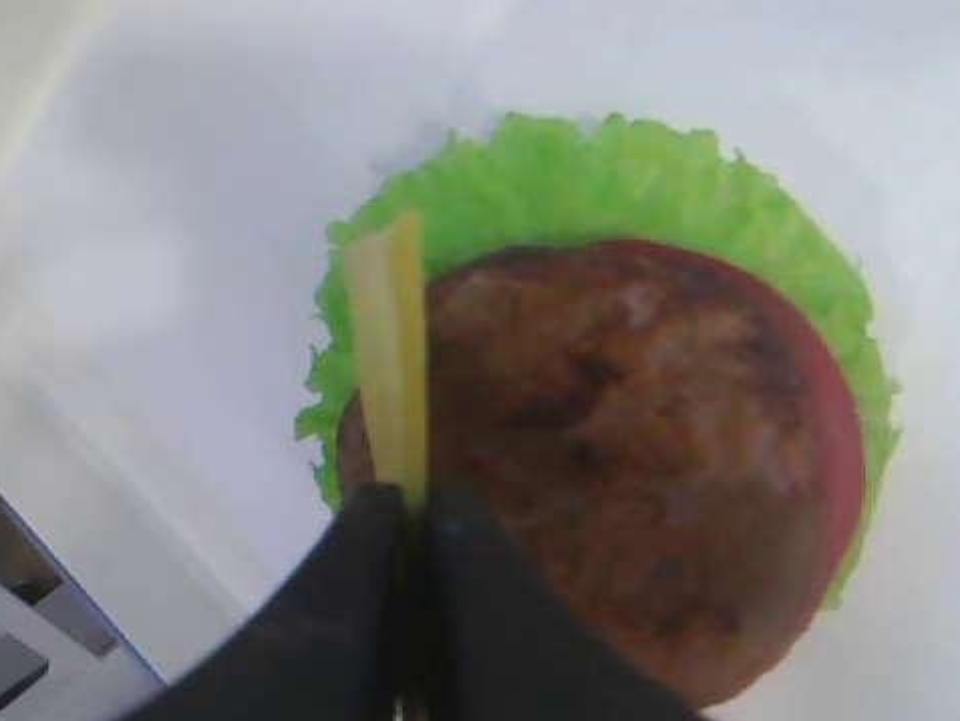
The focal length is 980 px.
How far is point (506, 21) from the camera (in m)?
0.217
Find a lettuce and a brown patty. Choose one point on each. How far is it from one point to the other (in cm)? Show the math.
Lettuce: pixel (550, 182), depth ≈ 19.7 cm
Brown patty: pixel (620, 389), depth ≈ 16.9 cm
Difference in the image plane ≈ 4.1 cm
Depth difference = 19.7 - 16.9 = 2.8 cm
Total distance = sqrt(difference in the image plane^2 + depth difference^2) = sqrt(4.1^2 + 2.8^2) = 5.0 cm
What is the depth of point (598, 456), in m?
0.173
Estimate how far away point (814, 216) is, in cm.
19.6
